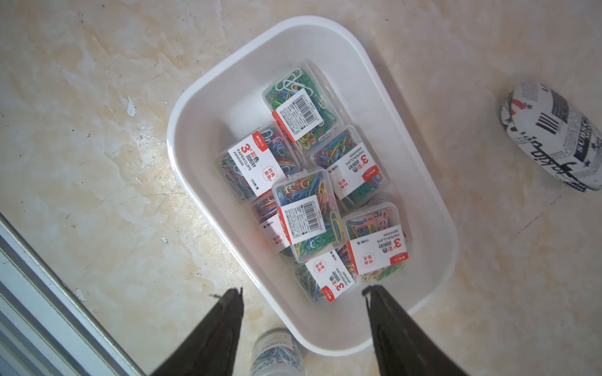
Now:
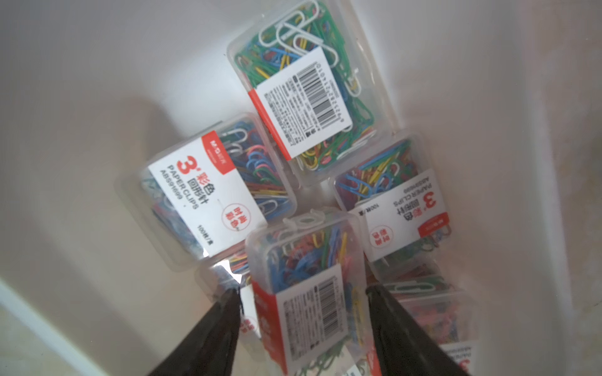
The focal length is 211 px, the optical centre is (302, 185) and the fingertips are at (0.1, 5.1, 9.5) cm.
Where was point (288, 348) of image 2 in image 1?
[290, 232]
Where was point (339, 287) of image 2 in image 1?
[316, 206]
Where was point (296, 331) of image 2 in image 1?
[293, 224]
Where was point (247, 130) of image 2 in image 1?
[272, 130]
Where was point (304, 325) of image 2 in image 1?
[297, 222]
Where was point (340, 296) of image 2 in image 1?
[318, 211]
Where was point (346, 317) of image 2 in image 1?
[324, 223]
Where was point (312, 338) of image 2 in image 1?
[302, 229]
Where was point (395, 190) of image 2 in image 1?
[345, 156]
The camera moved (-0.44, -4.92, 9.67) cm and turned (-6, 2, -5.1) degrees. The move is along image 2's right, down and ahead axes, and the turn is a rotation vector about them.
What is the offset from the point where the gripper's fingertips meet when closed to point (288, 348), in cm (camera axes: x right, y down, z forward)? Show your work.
In image 1: (290, 232)
Lens distortion: small
Corrected for the turn = (290, 232) rotated by (6, -2, 5.1) degrees = (280, 208)
Parallax in y = 208 − 348 = -140 px
Pixels from centre = 208 − 185 = 23 px
Depth = (focal length × move down − pixels from centre × move ahead) ÷ parallax = (211 × (-4.92) − 23 × 9.67) ÷ (-140) = (-1038.12 − 222.41) ÷ (-140) = -1260.53 ÷ (-140) = 9.0 cm
Right of the camera ≈ -0.6 cm
Down from the camera ≈ 6.5 cm
Offset = (right, down, depth) − fingertips = (-0.6, 6.5, 9.0) − (0.1, 5.1, 9.5) = (-0.7, 1.4, -0.5) cm
If I closed now, would that point be between the fingertips? maybe
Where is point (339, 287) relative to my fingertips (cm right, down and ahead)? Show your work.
In image 1: (316, 206)
Lens distortion: small
Corrected for the turn = (316, 206) rotated by (6, -2, 5.1) degrees = (308, 185)
Parallax in y = 185 − 287 = -102 px
Pixels from centre = 185 − 185 = 0 px
Depth = (focal length × move down − pixels from centre × move ahead) ÷ parallax = (211 × (-4.92) − 0 × 9.67) ÷ (-102) = (-1038.12 − 0) ÷ (-102) = -1038.12 ÷ (-102) = 10.2 cm
Right of the camera ≈ 1.8 cm
Down from the camera ≈ 4.6 cm
Offset = (right, down, depth) − fingertips = (1.8, 4.6, 10.2) − (0.1, 5.1, 9.5) = (1.7, -0.5, 0.7) cm
If I closed now, would that point be between the fingertips? maybe
